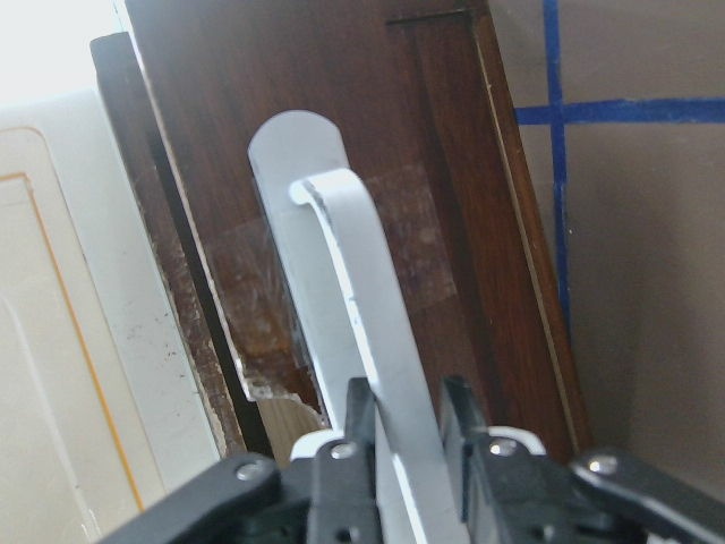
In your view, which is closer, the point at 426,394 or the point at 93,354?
the point at 426,394

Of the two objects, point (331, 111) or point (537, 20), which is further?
point (537, 20)

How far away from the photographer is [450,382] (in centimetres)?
14.6

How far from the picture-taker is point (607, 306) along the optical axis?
28.5 centimetres

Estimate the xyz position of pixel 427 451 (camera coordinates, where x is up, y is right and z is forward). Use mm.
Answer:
(-49, 15, 144)

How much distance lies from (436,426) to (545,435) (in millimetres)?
193

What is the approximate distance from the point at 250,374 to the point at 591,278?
19.7 cm

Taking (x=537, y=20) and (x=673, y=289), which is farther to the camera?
(x=537, y=20)

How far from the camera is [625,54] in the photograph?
0.228 m

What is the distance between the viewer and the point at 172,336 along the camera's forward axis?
0.244 metres

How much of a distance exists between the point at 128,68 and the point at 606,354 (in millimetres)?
283

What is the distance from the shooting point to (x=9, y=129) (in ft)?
0.726

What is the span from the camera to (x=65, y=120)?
0.749 ft

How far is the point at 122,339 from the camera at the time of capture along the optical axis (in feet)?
0.778

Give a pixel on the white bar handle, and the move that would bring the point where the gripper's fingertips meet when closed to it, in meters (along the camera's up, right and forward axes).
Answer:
[360, 317], offset (0.026, -0.014, -0.021)

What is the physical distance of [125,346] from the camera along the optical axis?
0.237m

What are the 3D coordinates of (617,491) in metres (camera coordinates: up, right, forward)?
(-0.040, 0.045, 0.096)

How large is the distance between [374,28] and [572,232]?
0.161 meters
